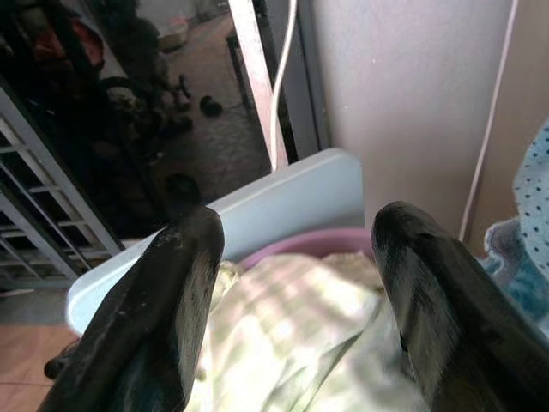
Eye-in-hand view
Which is nearest the camera out of pixel x=389, y=263 and pixel x=452, y=295?
pixel x=452, y=295
Quick one: depth of pixel x=20, y=101?
31.7in
Determine the distance from pixel x=178, y=301 to pixel x=20, y=101.
38.7in
How much farther off is pixel x=306, y=82 than pixel x=367, y=307?
14.9in
Report the depth value at pixel x=48, y=336.
41.5in
Pixel x=48, y=336 to pixel x=367, y=307, how far?
45.2in
How far back from the lens is pixel x=178, y=301?
2.5in
